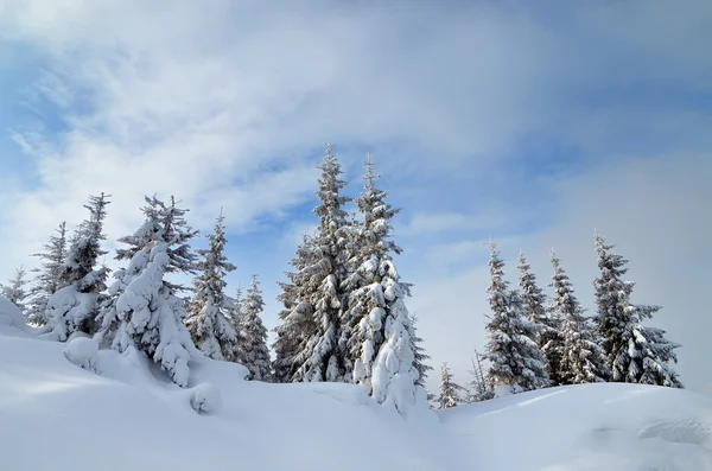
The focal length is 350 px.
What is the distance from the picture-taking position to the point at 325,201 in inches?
878

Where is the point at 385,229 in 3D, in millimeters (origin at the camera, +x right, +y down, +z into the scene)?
(1476, -301, 17844)

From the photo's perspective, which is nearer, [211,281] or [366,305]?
[366,305]

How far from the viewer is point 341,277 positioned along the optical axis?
69.2 feet

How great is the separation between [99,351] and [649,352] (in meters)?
29.5

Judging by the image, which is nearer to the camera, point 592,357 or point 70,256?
point 70,256

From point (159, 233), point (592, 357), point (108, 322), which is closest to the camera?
point (108, 322)

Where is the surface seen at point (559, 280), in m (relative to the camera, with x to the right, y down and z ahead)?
(16.58, 3.67, 28.62)

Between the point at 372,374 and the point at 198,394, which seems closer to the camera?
the point at 198,394

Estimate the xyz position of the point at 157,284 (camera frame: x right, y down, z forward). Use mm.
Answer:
(-7847, 1921, 13875)

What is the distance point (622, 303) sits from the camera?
964 inches

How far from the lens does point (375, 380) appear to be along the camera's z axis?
46.7ft

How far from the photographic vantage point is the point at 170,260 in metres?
15.2

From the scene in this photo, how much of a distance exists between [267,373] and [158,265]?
16375 millimetres

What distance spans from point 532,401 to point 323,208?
49.1ft

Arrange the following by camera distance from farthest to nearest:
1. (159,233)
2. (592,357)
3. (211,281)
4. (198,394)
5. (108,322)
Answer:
(592,357), (211,281), (159,233), (108,322), (198,394)

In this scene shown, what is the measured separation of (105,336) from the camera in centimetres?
1392

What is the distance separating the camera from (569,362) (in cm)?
2705

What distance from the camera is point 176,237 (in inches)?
633

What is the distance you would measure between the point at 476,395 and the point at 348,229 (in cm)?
2057

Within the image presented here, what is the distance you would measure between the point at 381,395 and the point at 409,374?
158 cm

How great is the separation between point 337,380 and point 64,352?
12676mm

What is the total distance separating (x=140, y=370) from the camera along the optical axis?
36.9 ft
